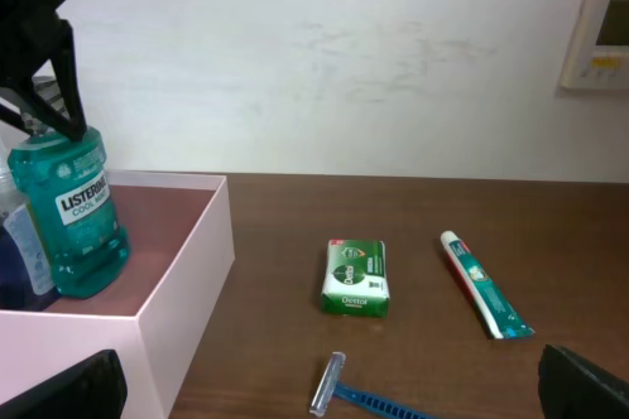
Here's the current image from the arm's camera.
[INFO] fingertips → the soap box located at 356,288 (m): 0.255
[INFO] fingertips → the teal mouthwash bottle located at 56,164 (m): 0.286
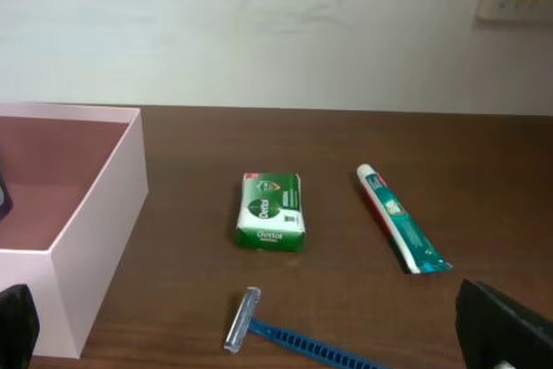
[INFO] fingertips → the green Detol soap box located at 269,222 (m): 0.254
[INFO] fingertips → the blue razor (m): 0.205
